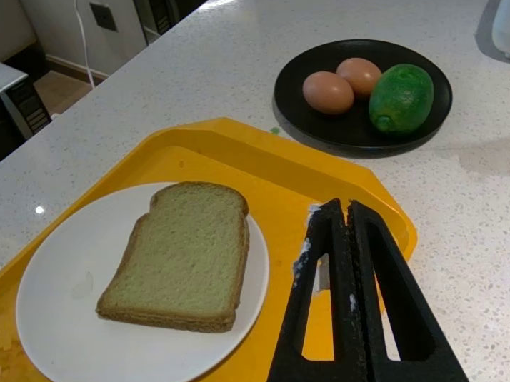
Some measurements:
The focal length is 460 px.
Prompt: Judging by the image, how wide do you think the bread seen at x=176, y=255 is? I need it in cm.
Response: 10.4 cm.

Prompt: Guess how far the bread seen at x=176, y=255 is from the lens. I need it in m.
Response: 0.388 m.

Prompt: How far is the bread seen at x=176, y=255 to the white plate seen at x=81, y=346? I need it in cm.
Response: 10.1 cm.

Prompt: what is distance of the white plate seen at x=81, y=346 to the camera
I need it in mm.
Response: 356 mm.

